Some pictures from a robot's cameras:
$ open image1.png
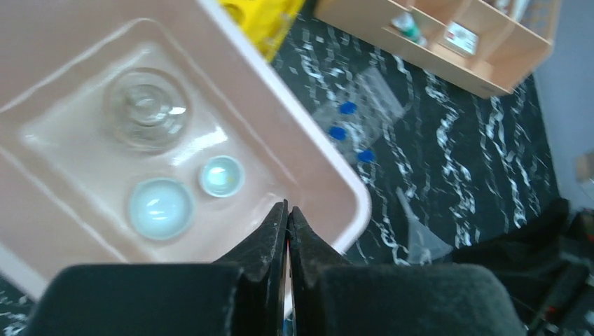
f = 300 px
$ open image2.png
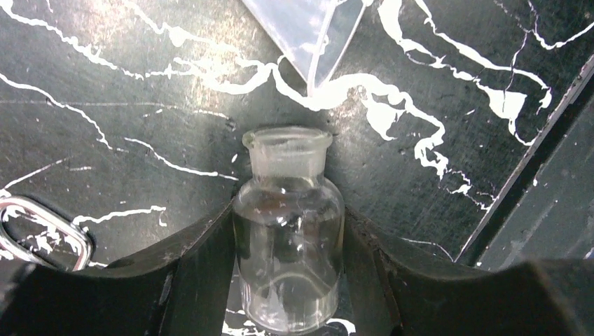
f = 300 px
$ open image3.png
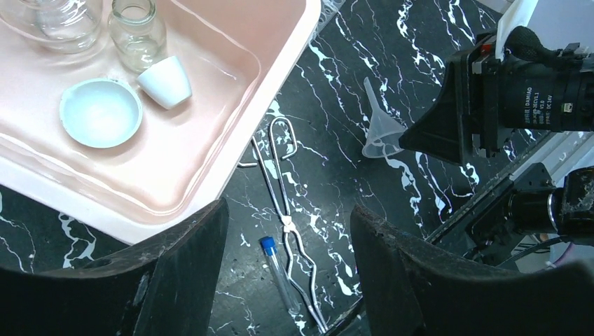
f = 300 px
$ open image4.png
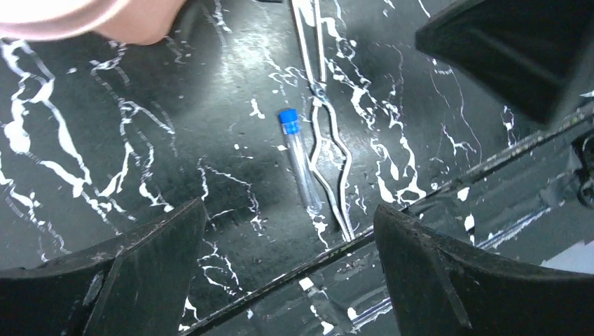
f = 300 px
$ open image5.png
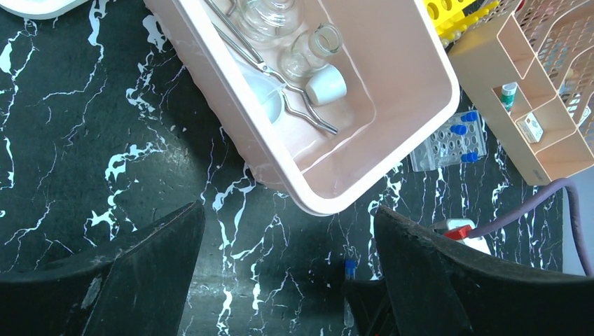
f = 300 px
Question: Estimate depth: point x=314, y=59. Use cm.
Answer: 33.9 cm

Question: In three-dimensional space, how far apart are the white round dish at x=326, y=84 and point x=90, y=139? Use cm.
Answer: 25.5 cm

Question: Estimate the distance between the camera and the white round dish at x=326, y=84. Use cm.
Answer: 36.1 cm

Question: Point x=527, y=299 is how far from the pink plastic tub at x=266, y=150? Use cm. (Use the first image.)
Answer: 28.7 cm

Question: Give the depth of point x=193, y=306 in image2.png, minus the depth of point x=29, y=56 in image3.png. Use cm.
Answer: -18.7 cm

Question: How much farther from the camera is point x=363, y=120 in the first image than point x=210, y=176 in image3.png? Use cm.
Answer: 24.7 cm

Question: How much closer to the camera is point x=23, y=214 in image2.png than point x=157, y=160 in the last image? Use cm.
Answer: 16.4 cm

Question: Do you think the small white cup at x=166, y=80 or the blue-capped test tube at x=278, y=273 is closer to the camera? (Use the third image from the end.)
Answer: The small white cup

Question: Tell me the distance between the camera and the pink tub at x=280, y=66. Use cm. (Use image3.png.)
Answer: 19.7 cm

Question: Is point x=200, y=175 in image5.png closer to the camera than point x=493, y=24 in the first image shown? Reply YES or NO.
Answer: YES

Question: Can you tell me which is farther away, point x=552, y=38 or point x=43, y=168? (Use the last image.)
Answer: Point x=552, y=38

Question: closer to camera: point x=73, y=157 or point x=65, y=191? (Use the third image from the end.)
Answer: Point x=65, y=191

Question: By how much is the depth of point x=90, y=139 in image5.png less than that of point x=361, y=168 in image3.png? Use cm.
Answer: 9.2 cm

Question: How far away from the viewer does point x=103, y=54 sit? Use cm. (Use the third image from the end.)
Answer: 29.4 cm

